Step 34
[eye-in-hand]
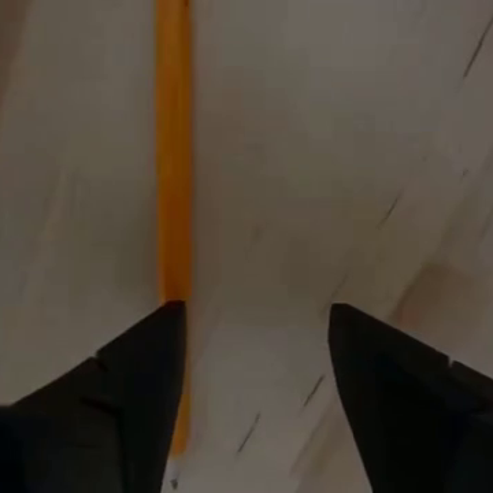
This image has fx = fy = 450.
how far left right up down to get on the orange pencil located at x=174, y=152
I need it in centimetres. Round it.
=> Left 2 centimetres, then up 4 centimetres
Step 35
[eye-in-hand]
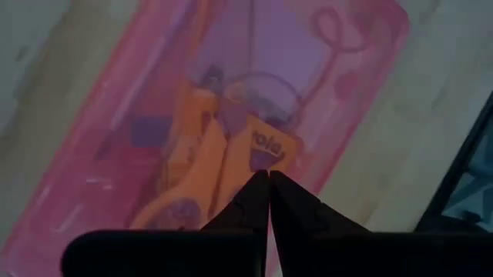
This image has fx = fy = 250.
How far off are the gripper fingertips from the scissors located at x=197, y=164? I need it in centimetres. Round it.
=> 9 centimetres
